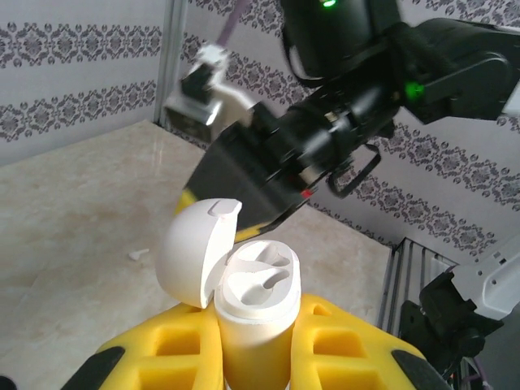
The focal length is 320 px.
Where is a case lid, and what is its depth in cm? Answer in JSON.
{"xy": [196, 248], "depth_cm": 7.1}
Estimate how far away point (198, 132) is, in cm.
25.3
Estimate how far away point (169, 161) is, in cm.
74.7
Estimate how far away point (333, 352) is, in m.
0.072
